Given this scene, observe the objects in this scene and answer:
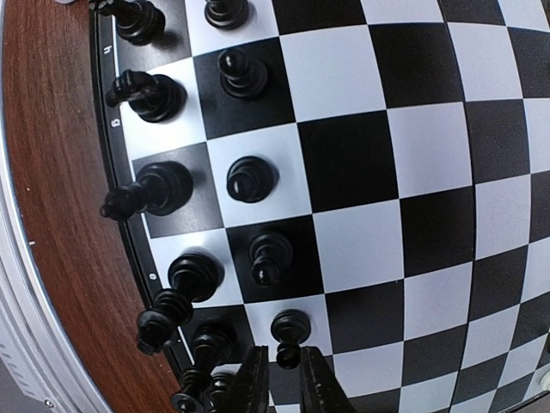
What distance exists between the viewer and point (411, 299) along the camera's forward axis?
10.5 centimetres

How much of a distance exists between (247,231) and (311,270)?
0.090ft

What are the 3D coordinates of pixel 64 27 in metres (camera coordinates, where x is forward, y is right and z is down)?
(0.105, -0.114, -0.093)

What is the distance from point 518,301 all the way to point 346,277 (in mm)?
93

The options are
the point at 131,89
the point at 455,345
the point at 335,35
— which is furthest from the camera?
the point at 455,345

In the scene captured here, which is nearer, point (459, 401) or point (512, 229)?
point (512, 229)

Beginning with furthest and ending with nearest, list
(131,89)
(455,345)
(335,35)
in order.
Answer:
1. (455,345)
2. (335,35)
3. (131,89)

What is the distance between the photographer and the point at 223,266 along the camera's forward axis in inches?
4.18

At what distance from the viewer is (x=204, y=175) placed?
10.0 centimetres

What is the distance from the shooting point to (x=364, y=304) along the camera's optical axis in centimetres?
10.6

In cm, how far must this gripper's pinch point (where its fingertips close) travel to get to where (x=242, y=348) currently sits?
2.9

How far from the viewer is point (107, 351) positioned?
0.466 ft

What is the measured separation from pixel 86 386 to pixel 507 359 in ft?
0.900

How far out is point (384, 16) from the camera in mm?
85

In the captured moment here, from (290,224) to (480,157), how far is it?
7.8 cm

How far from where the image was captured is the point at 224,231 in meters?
0.103

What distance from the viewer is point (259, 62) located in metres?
0.087

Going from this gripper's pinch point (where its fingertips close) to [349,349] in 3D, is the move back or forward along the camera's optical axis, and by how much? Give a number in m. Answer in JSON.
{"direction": "forward", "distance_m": 0.019}

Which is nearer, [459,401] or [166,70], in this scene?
[166,70]

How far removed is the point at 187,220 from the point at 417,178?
8.4 centimetres

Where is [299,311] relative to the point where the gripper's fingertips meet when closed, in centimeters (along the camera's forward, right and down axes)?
(1.5, 0.6, -1.3)

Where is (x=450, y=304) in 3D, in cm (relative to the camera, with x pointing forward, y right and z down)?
(10.4, 7.3, 4.2)

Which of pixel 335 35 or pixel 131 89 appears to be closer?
pixel 131 89

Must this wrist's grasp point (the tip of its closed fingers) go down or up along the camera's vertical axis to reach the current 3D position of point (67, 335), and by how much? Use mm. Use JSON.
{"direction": "down", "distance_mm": 33}

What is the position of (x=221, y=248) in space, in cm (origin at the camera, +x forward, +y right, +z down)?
(10.5, -2.1, 1.6)

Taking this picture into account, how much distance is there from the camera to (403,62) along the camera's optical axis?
0.088 m

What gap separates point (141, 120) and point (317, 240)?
0.078 m
